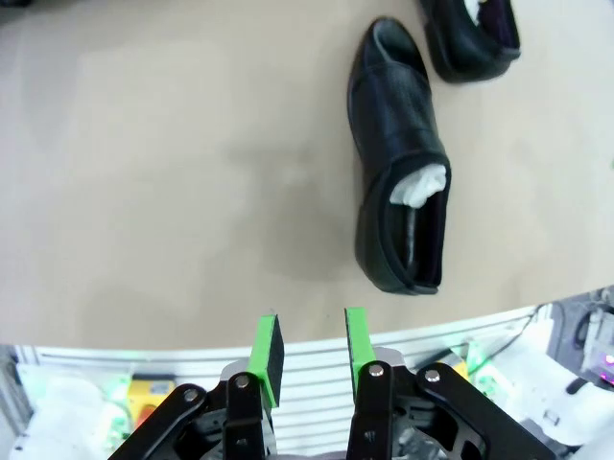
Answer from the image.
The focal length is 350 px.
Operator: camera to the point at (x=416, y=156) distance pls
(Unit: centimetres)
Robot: 26.2 centimetres
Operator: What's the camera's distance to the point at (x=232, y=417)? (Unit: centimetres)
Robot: 8.5 centimetres
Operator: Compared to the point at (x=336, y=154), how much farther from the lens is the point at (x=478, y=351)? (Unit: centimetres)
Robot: 23.9 centimetres
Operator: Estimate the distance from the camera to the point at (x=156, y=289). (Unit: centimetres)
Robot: 33.6 centimetres
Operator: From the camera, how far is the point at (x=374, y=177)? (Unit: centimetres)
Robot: 28.7 centimetres
